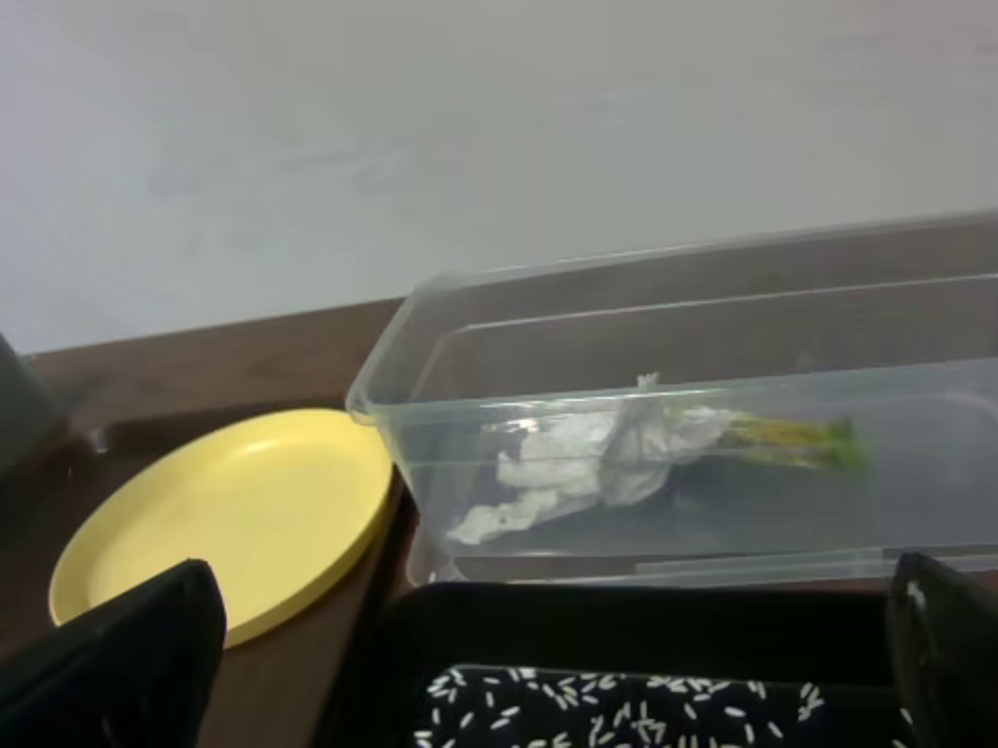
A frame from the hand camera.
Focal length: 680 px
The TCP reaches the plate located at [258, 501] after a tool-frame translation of 17.1cm left, 16.8cm down and 26.1cm forward.
